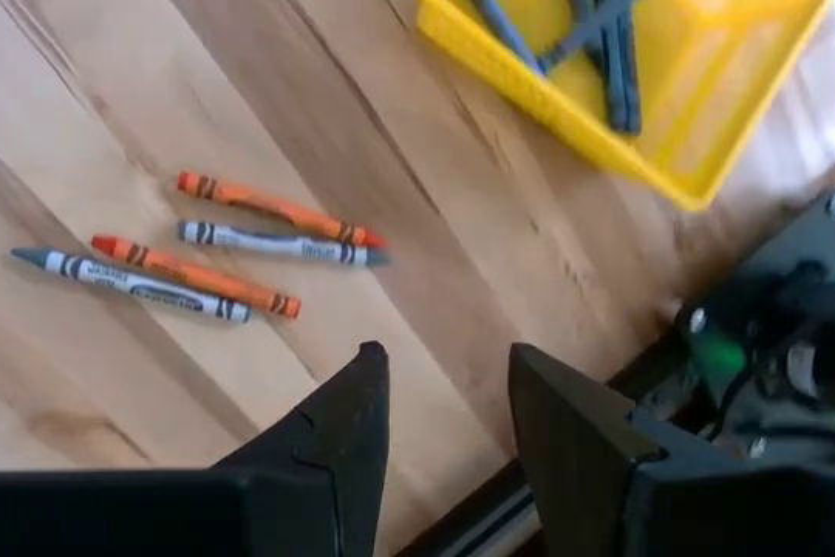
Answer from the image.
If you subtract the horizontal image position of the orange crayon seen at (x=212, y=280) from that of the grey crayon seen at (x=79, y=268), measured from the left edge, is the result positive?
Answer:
no
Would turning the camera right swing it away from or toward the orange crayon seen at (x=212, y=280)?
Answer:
away from
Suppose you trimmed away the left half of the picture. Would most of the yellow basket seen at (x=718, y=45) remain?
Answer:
yes
